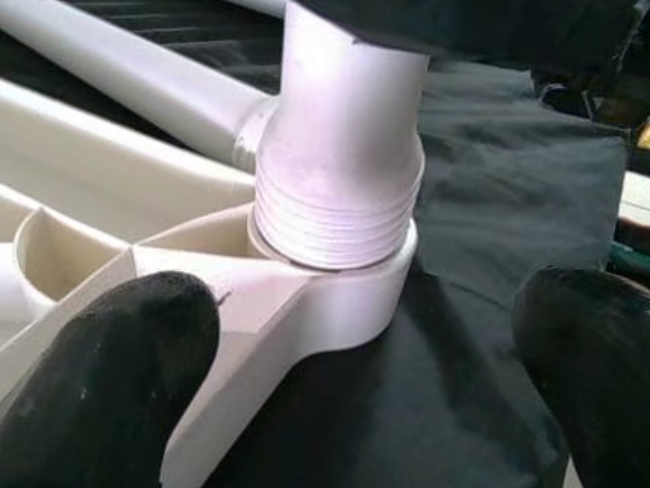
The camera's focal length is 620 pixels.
hey which is further back, the spot at pixel 325,334 or the spot at pixel 115,402
Answer in a sentence. The spot at pixel 325,334 is farther.
is the spot at pixel 637,406 more distant from the lens than the spot at pixel 423,408
(Y/N) N
farther from camera: the spot at pixel 259,112 or the spot at pixel 321,193? Answer in a sentence. I'd go with the spot at pixel 259,112.
What distance separates the spot at pixel 321,193 from the spot at pixel 294,373 (millimetres)? Tell me briefly. About 80 millimeters.
What is the direct line distance between the spot at pixel 637,406 and the spot at pixel 325,334 (millimetres)? Tell me briefly. Straight line: 167 millimeters.
Taking depth into account, what's the distance between the spot at pixel 115,402 and the spot at pixel 423,408 (millimetres)? Tell me briefly. Best guess: 181 millimeters.
Estimate the camera's range to the spot at pixel 294,373. Measure in millimetres. Answer in a sentence. It's about 240 millimeters away.
